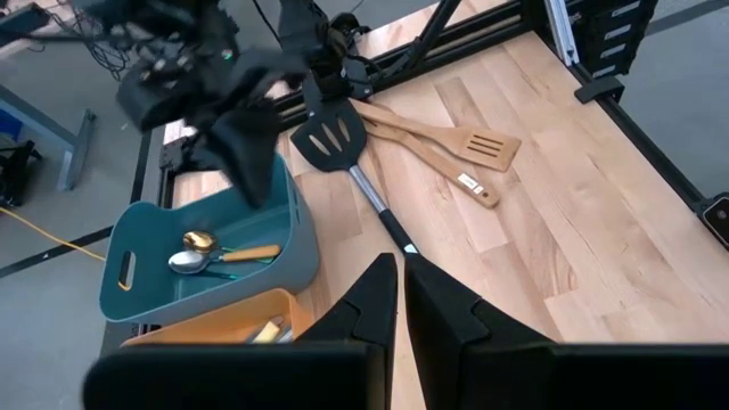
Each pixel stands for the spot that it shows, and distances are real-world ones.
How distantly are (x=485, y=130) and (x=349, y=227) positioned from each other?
25.3cm

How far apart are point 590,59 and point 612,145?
317 mm

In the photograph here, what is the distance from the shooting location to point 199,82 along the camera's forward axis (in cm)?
31.2

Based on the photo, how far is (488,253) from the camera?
0.468 meters

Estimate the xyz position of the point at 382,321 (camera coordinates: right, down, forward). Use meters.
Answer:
(0.003, 0.020, 0.066)

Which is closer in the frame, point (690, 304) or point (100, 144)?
point (690, 304)

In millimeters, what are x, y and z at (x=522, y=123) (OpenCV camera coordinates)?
(231, -128, 550)

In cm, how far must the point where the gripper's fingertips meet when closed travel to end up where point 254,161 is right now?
24.6

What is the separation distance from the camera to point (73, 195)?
2.339 m

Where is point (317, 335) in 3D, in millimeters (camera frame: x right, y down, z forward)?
(-8, 21, 62)

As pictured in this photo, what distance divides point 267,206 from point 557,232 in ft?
1.375

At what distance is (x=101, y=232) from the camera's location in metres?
2.070

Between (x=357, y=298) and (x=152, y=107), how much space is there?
286 mm

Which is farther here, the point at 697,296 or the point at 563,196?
the point at 563,196

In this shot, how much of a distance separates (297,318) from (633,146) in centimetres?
49.0

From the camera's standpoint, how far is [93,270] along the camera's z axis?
1.939 m

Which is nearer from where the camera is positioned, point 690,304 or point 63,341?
point 690,304

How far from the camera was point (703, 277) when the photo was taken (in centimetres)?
38.8

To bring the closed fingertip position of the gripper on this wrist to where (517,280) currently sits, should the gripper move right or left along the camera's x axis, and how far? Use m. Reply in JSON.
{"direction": "right", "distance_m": 0.170}

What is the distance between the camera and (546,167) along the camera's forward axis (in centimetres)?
50.2

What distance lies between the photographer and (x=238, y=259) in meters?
0.567

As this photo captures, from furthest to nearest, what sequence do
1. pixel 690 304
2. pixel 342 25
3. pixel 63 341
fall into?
1. pixel 63 341
2. pixel 342 25
3. pixel 690 304

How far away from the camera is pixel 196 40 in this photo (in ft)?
1.054

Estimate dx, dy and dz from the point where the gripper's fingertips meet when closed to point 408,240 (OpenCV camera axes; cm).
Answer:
(4.4, 2.4, 38.2)

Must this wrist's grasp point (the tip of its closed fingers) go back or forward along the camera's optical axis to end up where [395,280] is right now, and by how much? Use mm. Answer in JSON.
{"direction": "back", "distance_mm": 22}

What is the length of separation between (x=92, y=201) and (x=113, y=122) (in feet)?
2.321

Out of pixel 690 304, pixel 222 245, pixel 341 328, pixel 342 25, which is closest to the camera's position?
pixel 341 328
